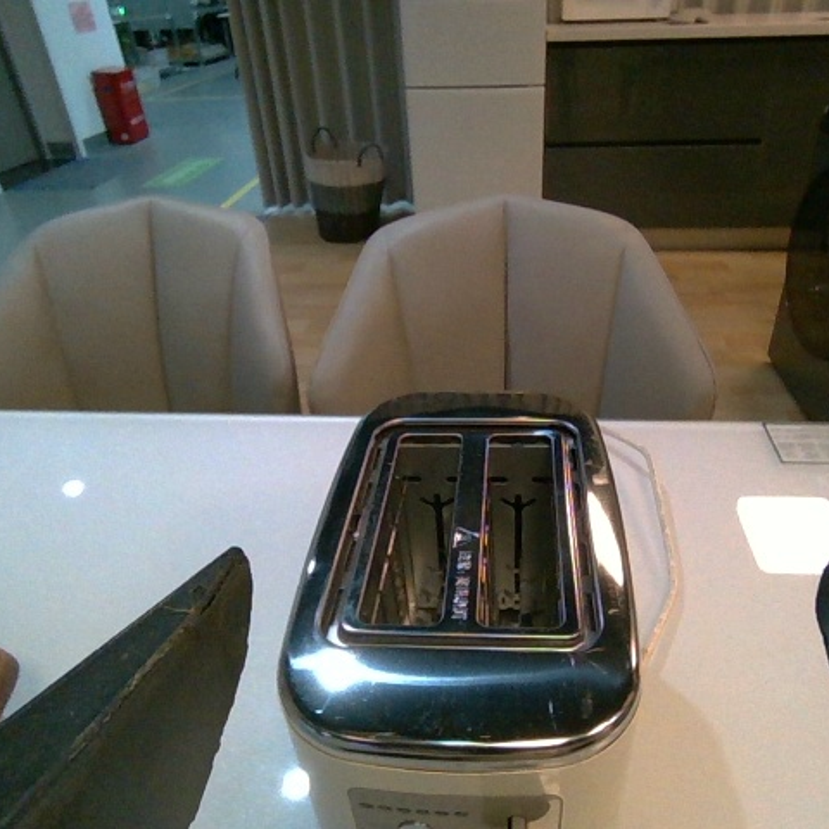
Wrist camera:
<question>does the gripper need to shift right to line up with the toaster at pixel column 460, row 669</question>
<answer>No</answer>
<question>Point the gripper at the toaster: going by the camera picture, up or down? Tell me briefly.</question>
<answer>Down, in the camera frame.</answer>
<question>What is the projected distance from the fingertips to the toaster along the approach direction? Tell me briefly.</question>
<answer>Estimated 0.111 m.</answer>
